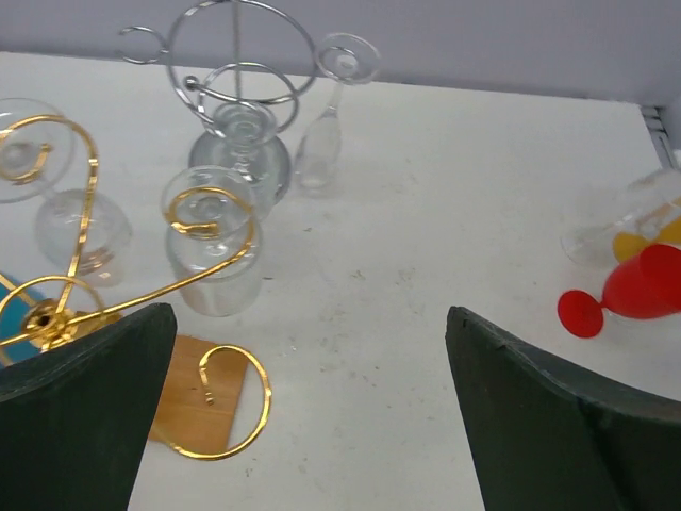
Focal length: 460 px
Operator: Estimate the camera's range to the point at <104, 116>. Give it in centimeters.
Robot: I'd say 66.2cm.
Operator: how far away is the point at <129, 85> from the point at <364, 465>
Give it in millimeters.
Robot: About 636mm apart.
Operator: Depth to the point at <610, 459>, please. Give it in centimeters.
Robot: It's about 6.4cm away.
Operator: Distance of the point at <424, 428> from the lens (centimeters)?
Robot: I'd estimate 58.0cm.
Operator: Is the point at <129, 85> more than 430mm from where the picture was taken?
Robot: Yes.
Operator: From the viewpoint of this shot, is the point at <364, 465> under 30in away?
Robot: Yes.
